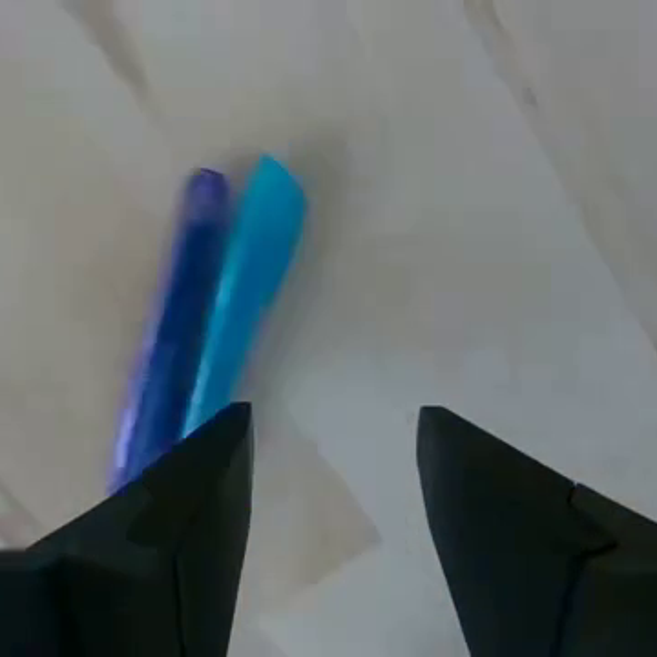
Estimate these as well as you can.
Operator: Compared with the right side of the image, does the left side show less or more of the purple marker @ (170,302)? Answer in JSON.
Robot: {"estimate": "more"}
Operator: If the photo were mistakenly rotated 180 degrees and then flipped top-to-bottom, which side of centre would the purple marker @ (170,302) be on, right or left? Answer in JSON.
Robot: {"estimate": "right"}
